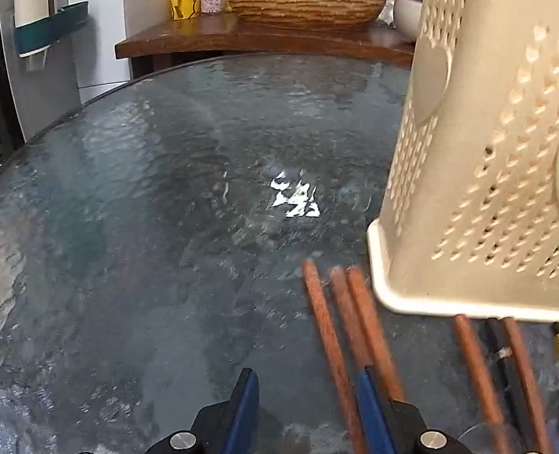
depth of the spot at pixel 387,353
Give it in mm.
The z-distance from the camera to the spot at pixel 387,353 is 128 millimetres.
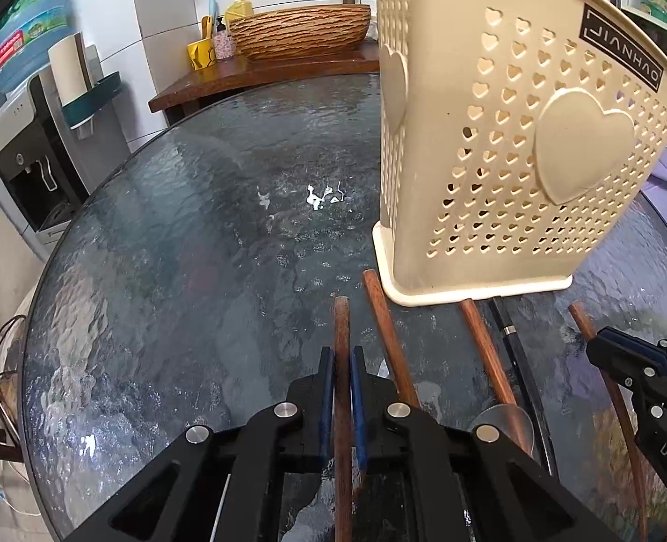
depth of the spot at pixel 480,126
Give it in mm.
The z-distance from the camera to the spot at pixel 480,126 is 65 millimetres.
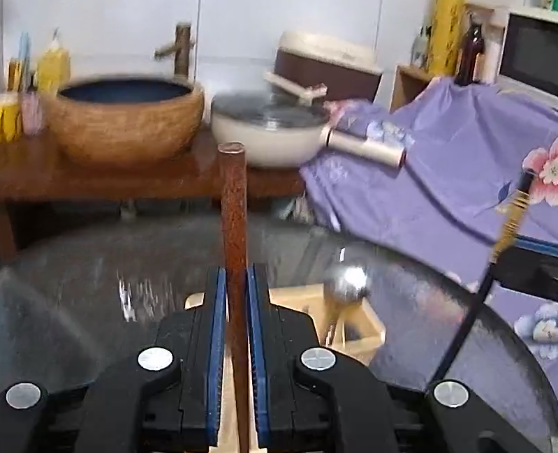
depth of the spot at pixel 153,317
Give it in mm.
The z-distance from the camera to the spot at pixel 153,317 is 518 millimetres.
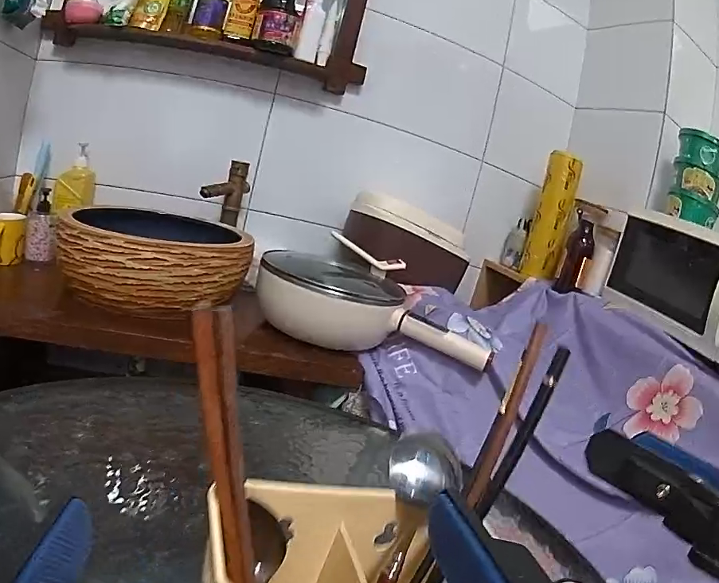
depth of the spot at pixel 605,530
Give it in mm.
The z-distance from the camera to the spot at pixel 605,530 is 660 millimetres.
